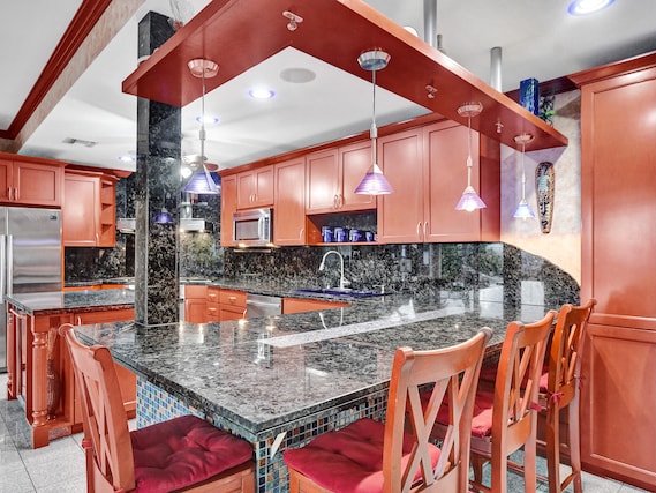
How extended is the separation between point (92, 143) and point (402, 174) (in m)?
3.21

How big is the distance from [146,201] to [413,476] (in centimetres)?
167

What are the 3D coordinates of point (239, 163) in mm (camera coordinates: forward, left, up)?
(5495, 1149, 1069)

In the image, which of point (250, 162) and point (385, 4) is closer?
point (385, 4)

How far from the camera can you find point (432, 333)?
1951 millimetres

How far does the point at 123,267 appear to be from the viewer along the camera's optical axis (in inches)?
234

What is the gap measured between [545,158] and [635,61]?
80 cm

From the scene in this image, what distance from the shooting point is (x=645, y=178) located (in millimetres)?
2375

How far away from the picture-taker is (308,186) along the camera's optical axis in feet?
14.5

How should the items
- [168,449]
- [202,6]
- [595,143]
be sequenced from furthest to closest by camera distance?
[595,143], [202,6], [168,449]

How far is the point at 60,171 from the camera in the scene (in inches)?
190

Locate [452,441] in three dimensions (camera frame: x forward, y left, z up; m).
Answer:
(1.14, -0.33, -0.51)

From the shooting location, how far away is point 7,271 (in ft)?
14.3

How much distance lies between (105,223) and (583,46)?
5560 mm

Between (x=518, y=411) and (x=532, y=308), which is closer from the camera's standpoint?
(x=518, y=411)

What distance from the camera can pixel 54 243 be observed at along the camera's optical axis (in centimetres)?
474

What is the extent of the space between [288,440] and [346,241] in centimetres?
294

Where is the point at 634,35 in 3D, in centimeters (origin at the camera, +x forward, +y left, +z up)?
(236, -165, 113)

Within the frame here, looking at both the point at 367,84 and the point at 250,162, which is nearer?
the point at 367,84

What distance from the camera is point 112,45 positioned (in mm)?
2339

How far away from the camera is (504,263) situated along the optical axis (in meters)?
3.24

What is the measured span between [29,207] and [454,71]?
4.79 metres

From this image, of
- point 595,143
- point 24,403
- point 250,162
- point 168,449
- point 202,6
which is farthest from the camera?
point 250,162
